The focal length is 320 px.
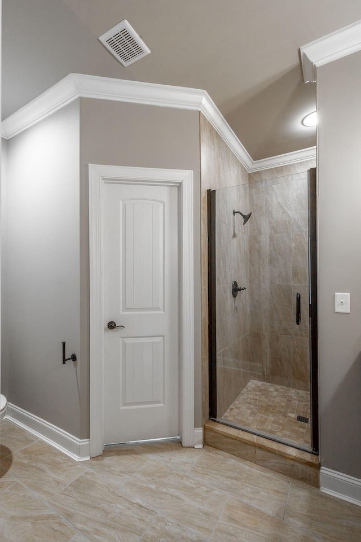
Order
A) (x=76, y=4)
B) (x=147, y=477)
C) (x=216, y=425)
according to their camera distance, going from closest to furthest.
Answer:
(x=76, y=4)
(x=147, y=477)
(x=216, y=425)

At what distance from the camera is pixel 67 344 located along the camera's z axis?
235cm

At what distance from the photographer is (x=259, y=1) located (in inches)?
65.5

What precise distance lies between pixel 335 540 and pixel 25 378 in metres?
2.40

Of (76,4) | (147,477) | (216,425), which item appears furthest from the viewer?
(216,425)

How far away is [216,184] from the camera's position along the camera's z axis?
2.76m

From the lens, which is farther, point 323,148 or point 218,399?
point 218,399

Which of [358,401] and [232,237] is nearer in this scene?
[358,401]

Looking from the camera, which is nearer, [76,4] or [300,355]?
[76,4]

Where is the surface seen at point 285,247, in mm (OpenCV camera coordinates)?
(771, -172, 2350)

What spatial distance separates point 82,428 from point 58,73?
2446 millimetres

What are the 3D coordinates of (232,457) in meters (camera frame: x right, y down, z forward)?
(0.36, 1.32, 2.25)

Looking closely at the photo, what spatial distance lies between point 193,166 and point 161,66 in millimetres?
680

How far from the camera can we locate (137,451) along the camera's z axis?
2.30m

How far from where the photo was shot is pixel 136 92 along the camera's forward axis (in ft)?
7.57

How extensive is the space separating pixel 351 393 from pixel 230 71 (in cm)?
218

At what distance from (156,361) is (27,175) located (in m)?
1.87

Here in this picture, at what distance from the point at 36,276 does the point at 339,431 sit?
7.87ft

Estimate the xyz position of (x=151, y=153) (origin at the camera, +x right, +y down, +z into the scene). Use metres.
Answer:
(-0.21, -0.87, 2.36)

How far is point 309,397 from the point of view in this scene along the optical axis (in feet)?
6.86

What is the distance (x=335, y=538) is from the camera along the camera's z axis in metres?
1.60

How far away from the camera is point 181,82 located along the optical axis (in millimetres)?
2268

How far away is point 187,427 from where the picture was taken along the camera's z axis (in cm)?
235
